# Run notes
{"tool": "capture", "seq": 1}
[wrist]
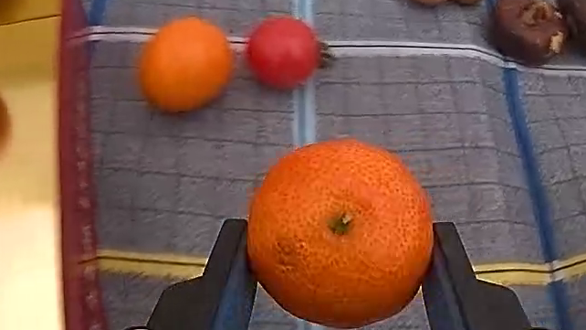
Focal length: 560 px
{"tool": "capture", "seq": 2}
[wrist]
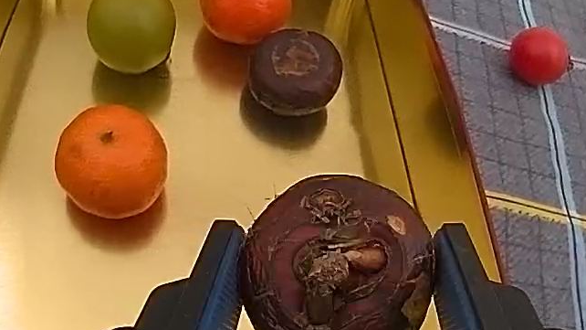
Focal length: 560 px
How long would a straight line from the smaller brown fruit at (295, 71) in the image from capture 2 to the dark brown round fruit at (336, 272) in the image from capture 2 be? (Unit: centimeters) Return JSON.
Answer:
{"result_cm": 12.8}
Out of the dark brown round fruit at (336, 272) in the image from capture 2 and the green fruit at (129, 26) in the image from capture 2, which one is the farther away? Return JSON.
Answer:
{"result": "green fruit"}
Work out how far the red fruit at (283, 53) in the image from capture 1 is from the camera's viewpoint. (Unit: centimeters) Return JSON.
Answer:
{"result_cm": 23.3}
